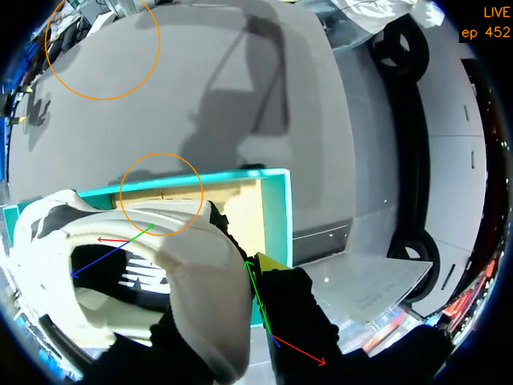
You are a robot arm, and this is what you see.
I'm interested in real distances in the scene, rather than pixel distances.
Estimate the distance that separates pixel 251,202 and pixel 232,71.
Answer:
~30.7 cm
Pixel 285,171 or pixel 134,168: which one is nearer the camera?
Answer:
pixel 285,171
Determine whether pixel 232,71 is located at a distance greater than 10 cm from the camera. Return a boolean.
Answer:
true
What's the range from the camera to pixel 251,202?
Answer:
~36.4 cm
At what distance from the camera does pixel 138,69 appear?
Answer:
~27.0 cm
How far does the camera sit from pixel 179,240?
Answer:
~6.8 cm
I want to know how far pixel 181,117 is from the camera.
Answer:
~31.7 cm
